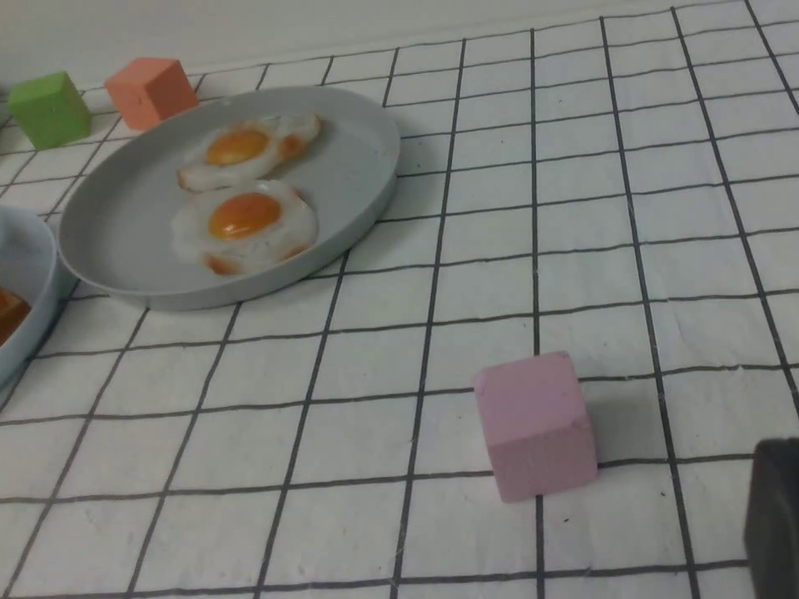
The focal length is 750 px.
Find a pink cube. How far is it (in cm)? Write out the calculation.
Pixel: (538, 424)
Opposite edges: (520, 360), (553, 492)
Size in the image = √((553 - 520)² + (492 - 360)²) = 136 px
Physical size ≈ 4.8 cm
Distance from the camera = focal length × physical size / size in the image = 750 × 4.8 / 136 = 26.5 cm
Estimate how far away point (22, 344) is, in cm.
35.1
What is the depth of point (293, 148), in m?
0.441
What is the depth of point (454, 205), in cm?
40.0
